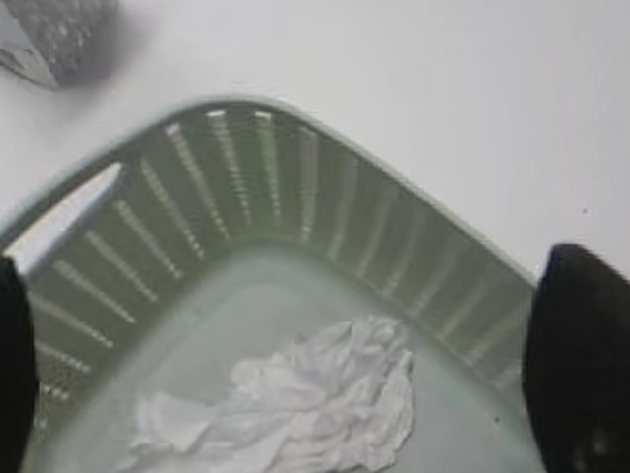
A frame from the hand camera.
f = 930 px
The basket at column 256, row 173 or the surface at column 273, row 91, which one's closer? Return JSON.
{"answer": "basket at column 256, row 173"}
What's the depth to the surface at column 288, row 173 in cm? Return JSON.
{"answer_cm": 25.3}
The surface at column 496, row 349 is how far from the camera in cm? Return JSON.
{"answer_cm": 25.5}
